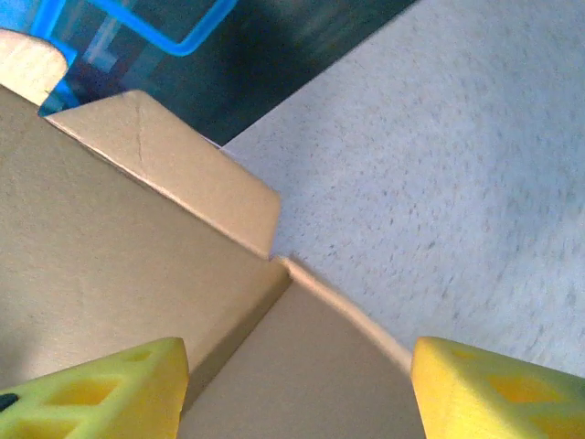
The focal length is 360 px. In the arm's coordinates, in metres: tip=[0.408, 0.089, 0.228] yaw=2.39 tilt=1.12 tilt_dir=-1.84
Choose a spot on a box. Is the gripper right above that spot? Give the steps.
Box: at (137, 233)
Where the gripper would land: (526, 380)
Offset right in the picture ≈ -0.114 m
Offset up in the picture ≈ 0.070 m
Picture right, in the arm's axes = (cos(yaw), sin(yaw)) = (cos(2.39), sin(2.39)) = (-0.731, 0.683)
Picture up, in the arm's axes = (-sin(yaw), cos(yaw)) = (-0.683, -0.731)
Move = offset right × picture right + offset up × picture up = -0.114 × (-0.731, 0.683) + 0.070 × (-0.683, -0.731) = (0.036, -0.129) m
New position = tip + move = (0.408, 0.089) + (0.036, -0.129) = (0.444, -0.040) m
Length of the move = √(0.036² + (-0.129)²) = 0.134 m
Lined up (within 0.02 m)? 0.134 ≥ 0.02, so no
